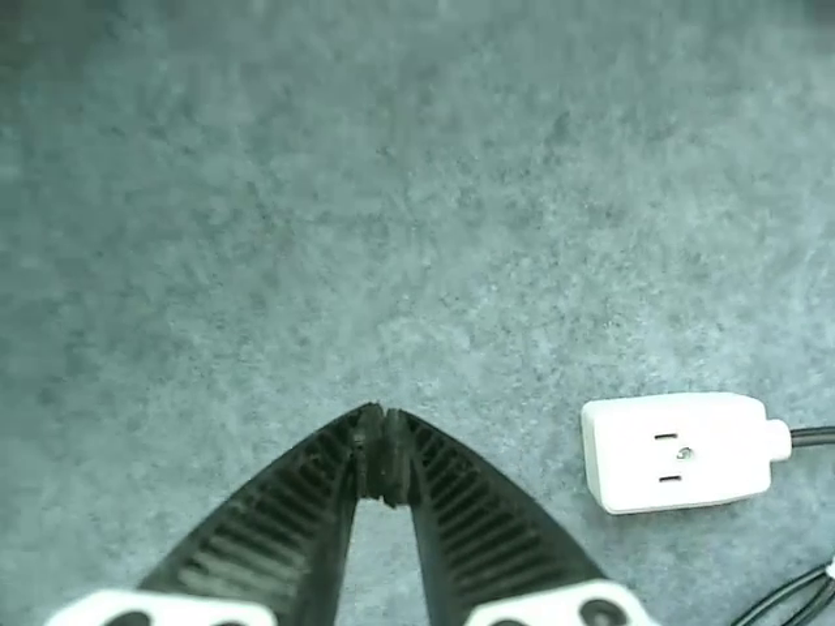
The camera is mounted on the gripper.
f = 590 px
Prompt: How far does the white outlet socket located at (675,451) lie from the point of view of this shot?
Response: about 167 mm

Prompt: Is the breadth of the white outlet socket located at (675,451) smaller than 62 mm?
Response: yep

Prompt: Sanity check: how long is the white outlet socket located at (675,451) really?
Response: about 60 mm

